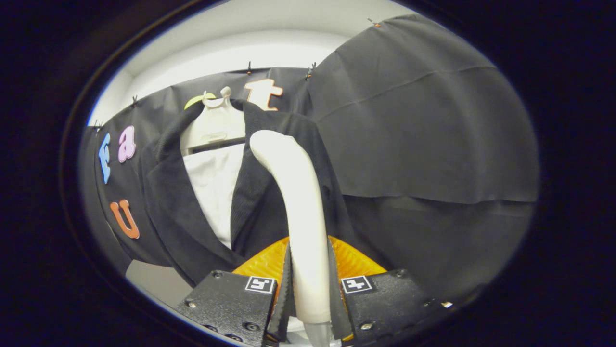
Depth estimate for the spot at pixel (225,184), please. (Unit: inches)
7.9
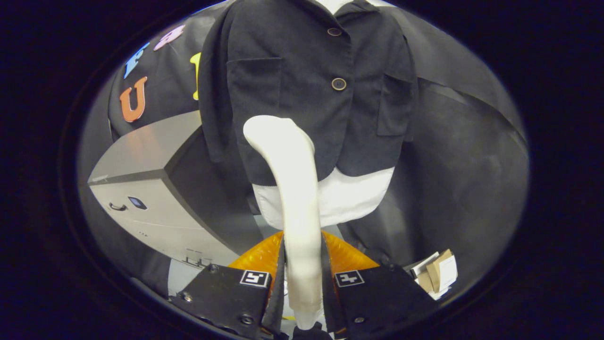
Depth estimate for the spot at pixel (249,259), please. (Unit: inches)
3.2
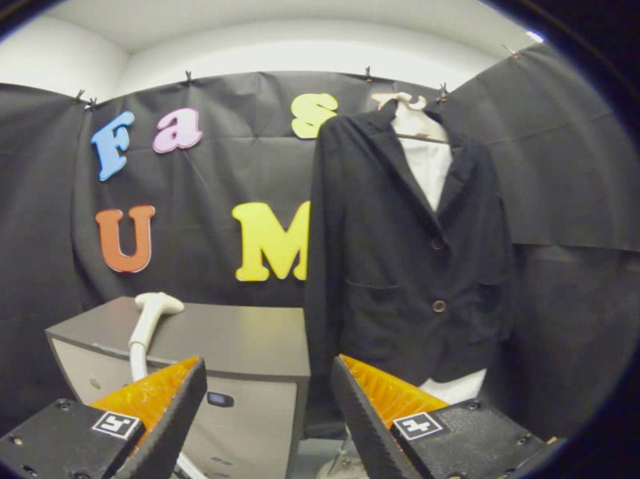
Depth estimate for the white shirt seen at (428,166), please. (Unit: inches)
18.2
